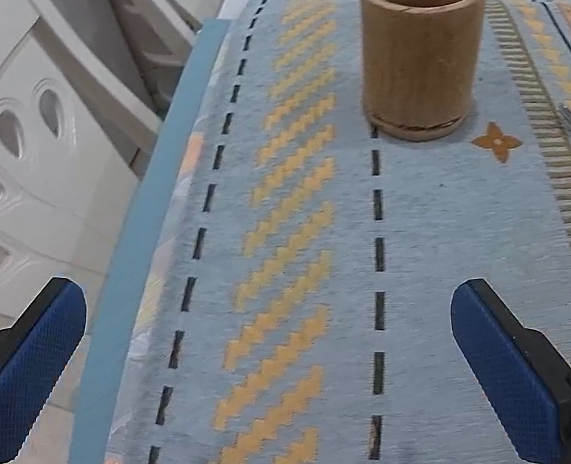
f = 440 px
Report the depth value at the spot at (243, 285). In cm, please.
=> Close to 29.8 cm.
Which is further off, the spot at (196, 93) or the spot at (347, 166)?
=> The spot at (196, 93) is the farther one.
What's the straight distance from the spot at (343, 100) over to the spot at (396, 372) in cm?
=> Just about 24.1 cm.
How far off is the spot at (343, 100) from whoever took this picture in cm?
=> I'd estimate 38.2 cm.
